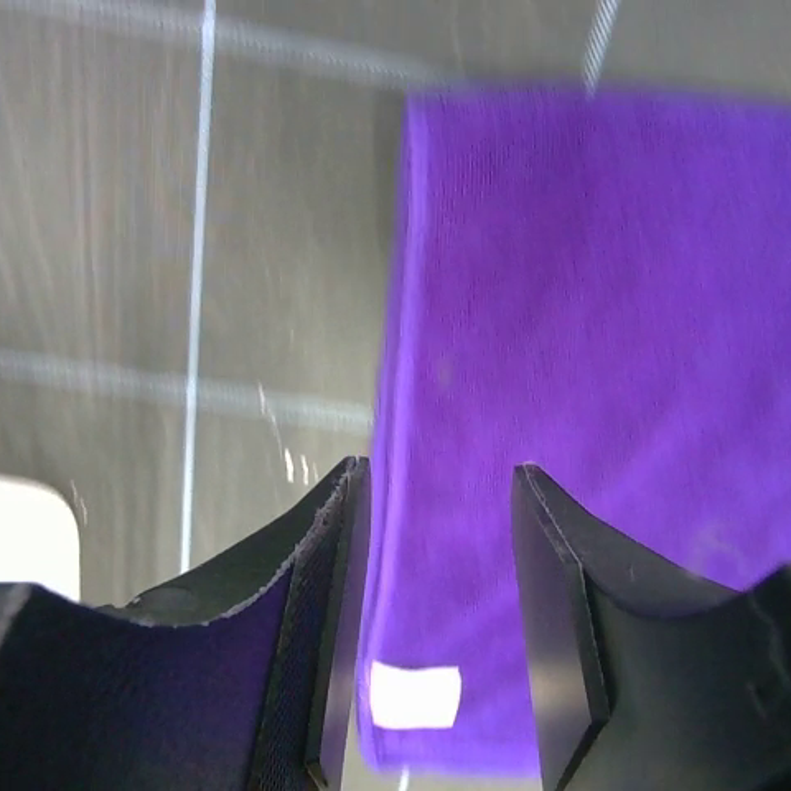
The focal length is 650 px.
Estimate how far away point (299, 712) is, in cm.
7.8
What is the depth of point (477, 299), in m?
0.206
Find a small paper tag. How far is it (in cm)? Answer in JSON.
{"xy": [417, 699], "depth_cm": 28.0}
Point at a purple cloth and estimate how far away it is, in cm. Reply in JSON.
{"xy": [701, 305], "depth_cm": 21.0}
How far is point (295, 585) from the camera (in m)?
0.080
